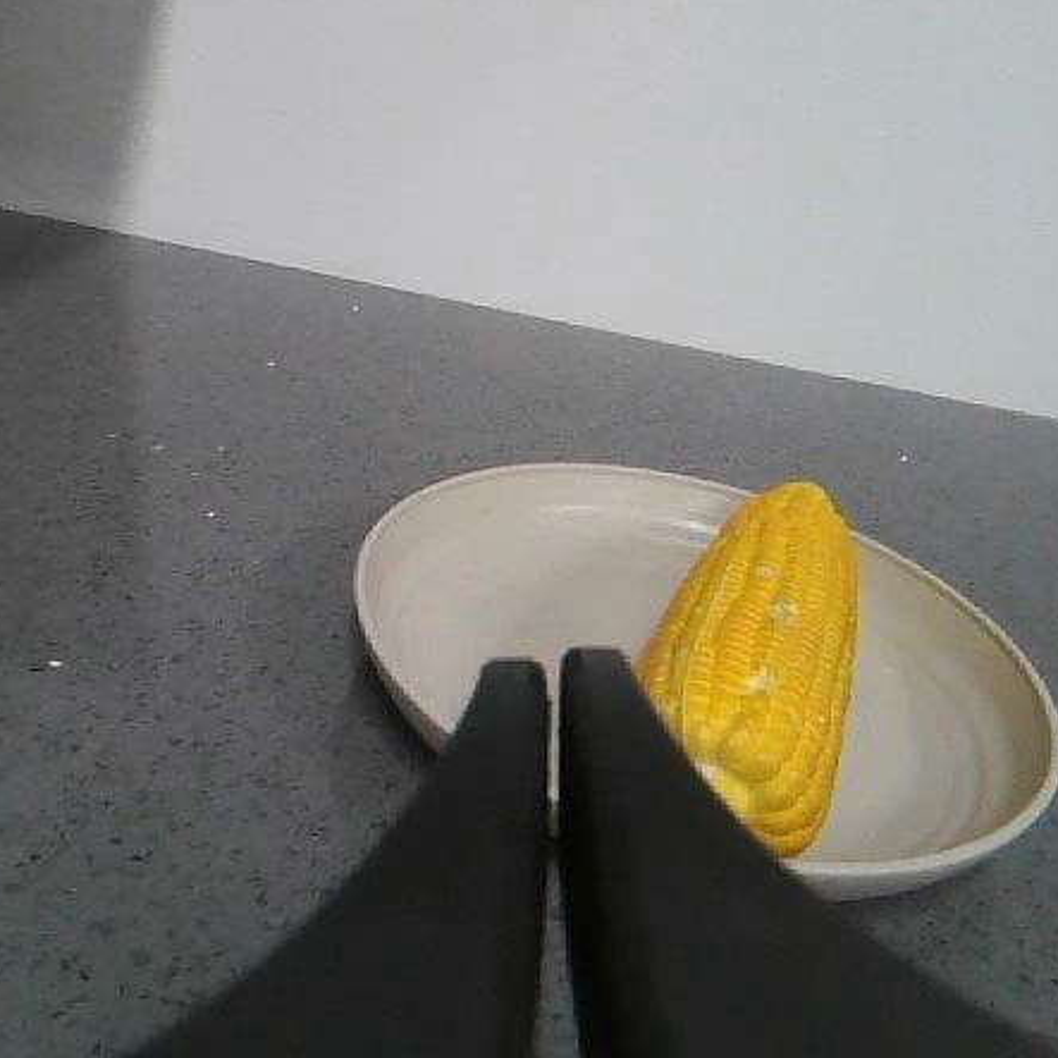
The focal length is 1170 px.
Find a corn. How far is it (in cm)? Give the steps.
Location: (767, 650)
Edges: (649, 644), (854, 679)
Apparent size = √((854 − 649)² + (679 − 644)²) = 208 px
Physical size ≈ 5.7 cm
Depth = focal length × physical size ÷ apparent size = 1170 × 5.7 ÷ 208 = 32.1 cm
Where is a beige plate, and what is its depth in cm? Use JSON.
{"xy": [502, 560], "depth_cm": 40.5}
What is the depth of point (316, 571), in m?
0.390
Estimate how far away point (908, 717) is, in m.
0.366
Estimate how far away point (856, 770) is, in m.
0.338
